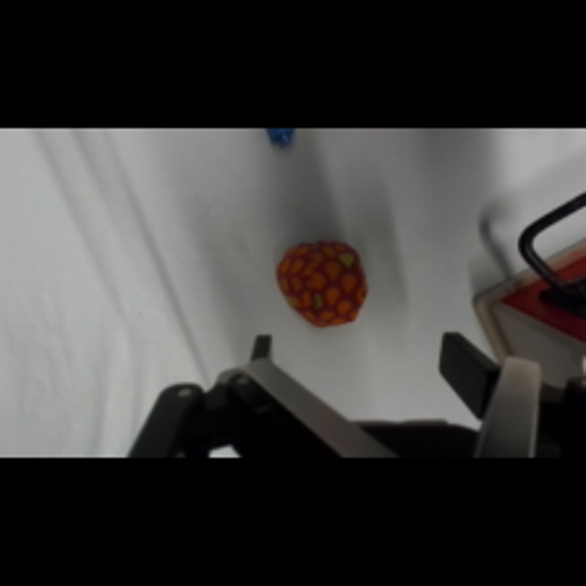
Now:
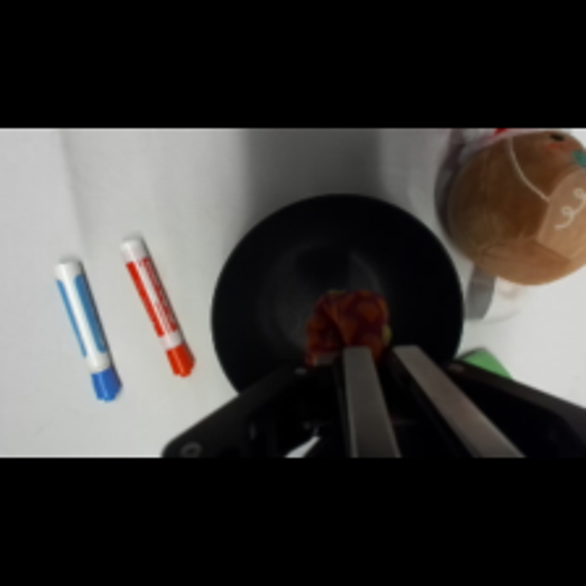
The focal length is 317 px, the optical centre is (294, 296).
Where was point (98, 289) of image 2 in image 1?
out of view
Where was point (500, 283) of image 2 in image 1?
out of view
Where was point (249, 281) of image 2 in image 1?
out of view
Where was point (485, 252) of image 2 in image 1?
out of view
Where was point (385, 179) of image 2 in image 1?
out of view
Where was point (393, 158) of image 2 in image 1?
out of view
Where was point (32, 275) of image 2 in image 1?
out of view
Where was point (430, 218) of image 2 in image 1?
out of view
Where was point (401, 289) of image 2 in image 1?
out of view
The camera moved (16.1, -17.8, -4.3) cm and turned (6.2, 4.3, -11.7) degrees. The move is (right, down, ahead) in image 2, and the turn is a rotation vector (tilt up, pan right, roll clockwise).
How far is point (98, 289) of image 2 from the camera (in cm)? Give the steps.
Match in image 1: out of view, so can't triangulate
Depth ≈ 27.1 cm
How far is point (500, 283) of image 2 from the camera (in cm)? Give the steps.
Match in image 1: out of view, so can't triangulate
Depth ≈ 25.1 cm
